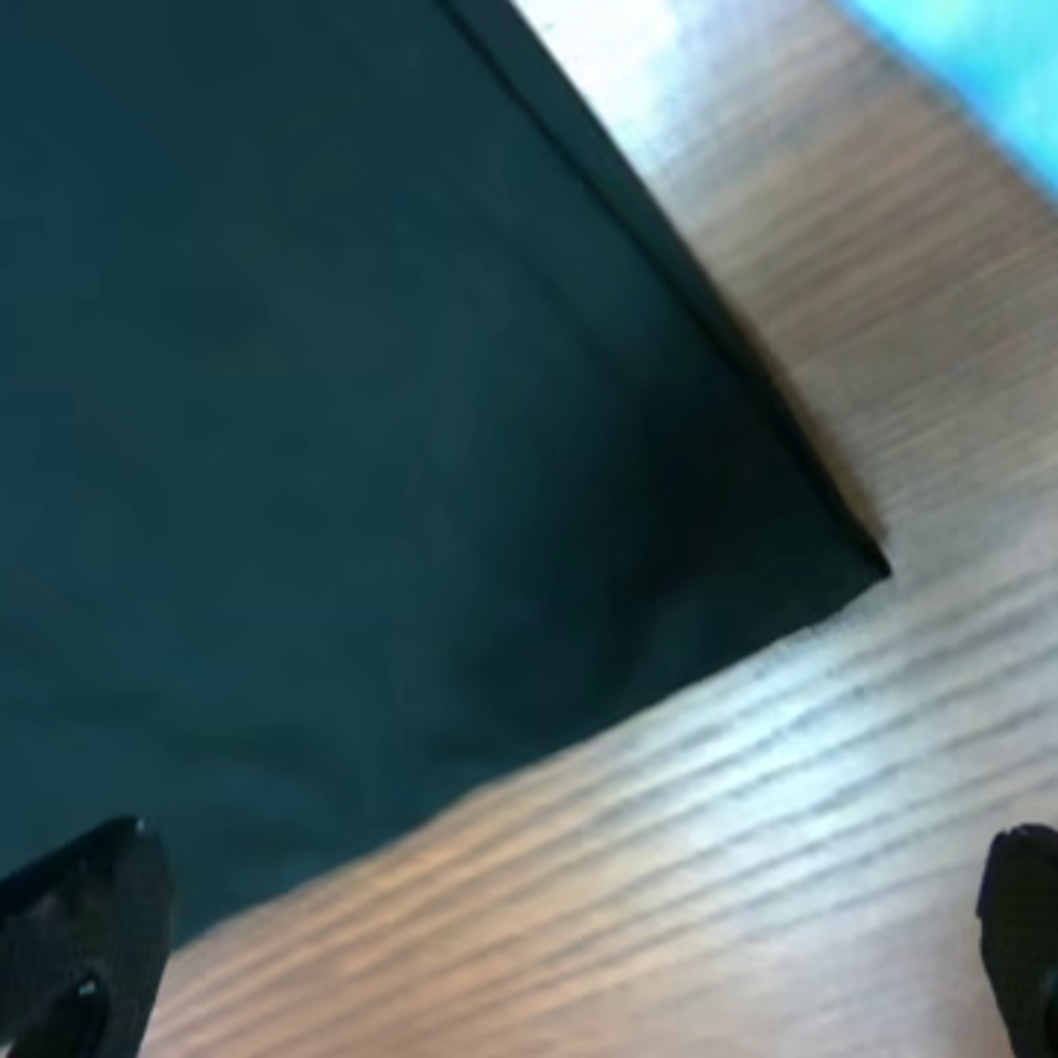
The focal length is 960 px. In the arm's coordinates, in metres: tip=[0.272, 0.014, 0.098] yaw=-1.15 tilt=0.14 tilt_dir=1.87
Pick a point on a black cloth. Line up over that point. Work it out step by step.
Black cloth: pixel (233, 474)
Going straight down, the gripper lands at: (647, 492)
Error right in the image ≈ -0.088 m
Error up in the image ≈ -0.001 m
Image right, in the arm's axes = (cos(yaw), sin(yaw)) = (cos(-1.15), sin(-1.15)) = (0.408, -0.913)
Image up, in the arm's axes = (-sin(yaw), cos(yaw)) = (0.913, 0.408)
Move = error right * image right + error up * image up = -0.088 * (0.408, -0.913) + (-0.001) * (0.913, 0.408) = (-0.037, 0.080) m
New position = tip + move = (0.272, 0.014) + (-0.037, 0.080) = (0.235, 0.094) m
Distance to move = sqrt((-0.037)^2 + 0.080^2) = 0.088 m
Lined up before moving (within 0.02 m)? 0.088 >= 0.02, so no
